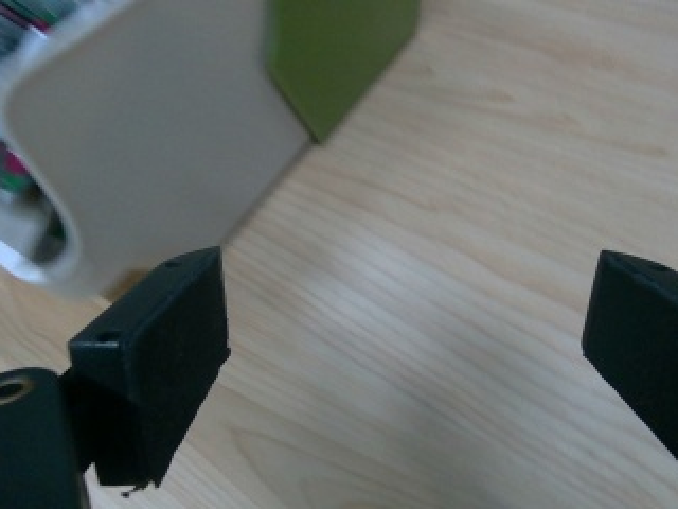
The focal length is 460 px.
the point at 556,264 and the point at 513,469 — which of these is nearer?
the point at 513,469

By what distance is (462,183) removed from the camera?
22.6 cm

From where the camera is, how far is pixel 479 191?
0.731 ft

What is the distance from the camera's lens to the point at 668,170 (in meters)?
0.224

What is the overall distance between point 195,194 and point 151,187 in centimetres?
2.3

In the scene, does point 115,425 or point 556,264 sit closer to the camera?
point 115,425

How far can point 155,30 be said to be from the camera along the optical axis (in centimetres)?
13.1

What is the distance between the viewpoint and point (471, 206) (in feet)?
0.716

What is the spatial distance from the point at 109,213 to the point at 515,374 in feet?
0.506

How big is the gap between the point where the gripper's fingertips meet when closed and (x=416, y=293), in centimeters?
8.6

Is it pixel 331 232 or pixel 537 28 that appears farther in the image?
pixel 537 28

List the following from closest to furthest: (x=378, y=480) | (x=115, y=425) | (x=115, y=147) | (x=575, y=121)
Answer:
(x=115, y=425) → (x=115, y=147) → (x=378, y=480) → (x=575, y=121)

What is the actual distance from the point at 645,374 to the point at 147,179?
146 mm

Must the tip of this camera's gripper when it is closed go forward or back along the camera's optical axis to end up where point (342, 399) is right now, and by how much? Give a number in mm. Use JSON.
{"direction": "forward", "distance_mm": 61}

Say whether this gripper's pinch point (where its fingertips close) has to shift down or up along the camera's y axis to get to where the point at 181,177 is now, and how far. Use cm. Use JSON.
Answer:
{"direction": "up", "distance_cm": 3.4}

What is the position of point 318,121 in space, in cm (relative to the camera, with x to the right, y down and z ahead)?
(-1.0, -6.5, 22.6)

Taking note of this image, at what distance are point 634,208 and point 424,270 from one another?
0.355ft

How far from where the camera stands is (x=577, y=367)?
0.174 m

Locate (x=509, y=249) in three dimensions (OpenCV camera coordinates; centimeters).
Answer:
(7.7, -0.2, 20.4)

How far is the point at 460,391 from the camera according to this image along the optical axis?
172mm

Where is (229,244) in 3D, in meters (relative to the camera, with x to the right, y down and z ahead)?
(-0.050, -0.004, 0.213)

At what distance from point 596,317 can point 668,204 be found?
172 millimetres

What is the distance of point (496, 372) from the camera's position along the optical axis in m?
0.175

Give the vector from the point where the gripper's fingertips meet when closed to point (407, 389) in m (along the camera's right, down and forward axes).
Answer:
(0.012, 0.045, 0.062)

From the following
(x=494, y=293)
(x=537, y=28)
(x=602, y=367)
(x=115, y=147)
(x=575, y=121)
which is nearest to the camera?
(x=602, y=367)

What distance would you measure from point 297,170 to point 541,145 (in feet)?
0.421

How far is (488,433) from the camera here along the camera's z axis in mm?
163
